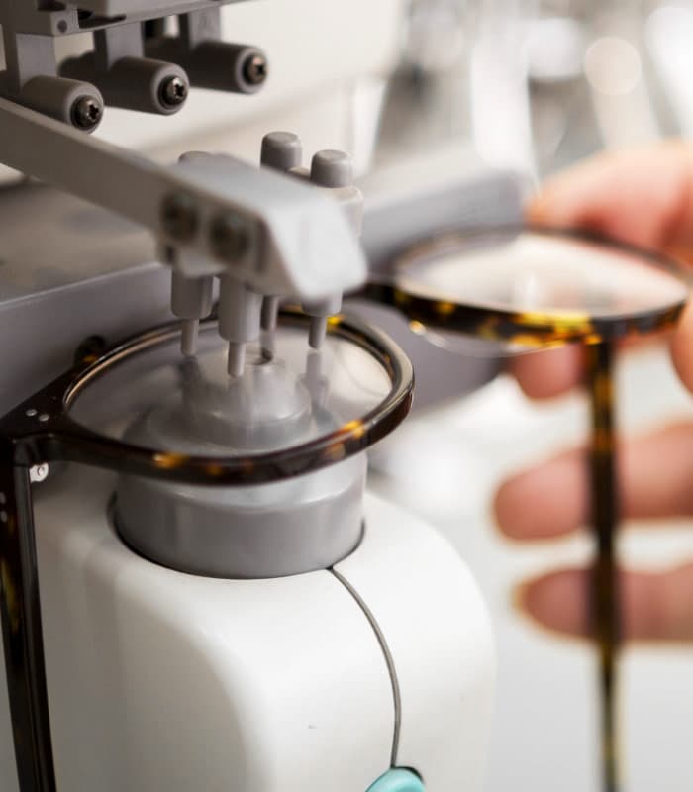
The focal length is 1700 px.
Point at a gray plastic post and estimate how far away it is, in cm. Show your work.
Position in the image: (238, 320)
Endpoints: (238, 280), (239, 375)
Apparent span = √((239 - 238)² + (375 - 280)²) = 95 px
Physical span ≈ 1.4 cm
Depth = focal length · physical span / apparent span = 1700 · 1.4 / 95 = 25.1 cm
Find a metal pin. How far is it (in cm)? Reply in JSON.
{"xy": [269, 325], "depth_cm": 26.6}
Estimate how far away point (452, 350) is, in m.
0.363
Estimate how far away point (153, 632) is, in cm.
25.8
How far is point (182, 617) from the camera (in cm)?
25.5
